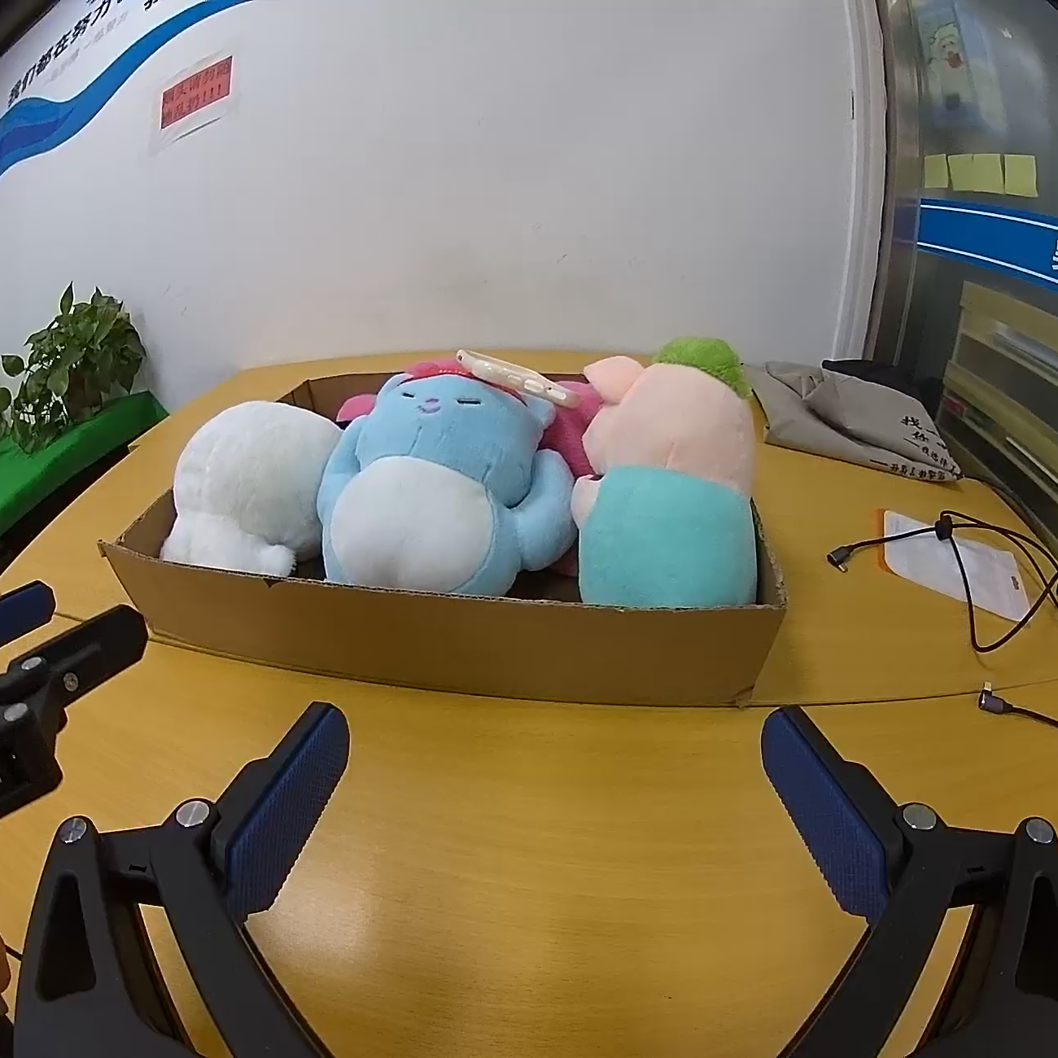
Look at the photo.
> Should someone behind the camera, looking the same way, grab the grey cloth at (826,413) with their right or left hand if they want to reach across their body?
left
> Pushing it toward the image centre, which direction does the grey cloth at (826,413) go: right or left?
left
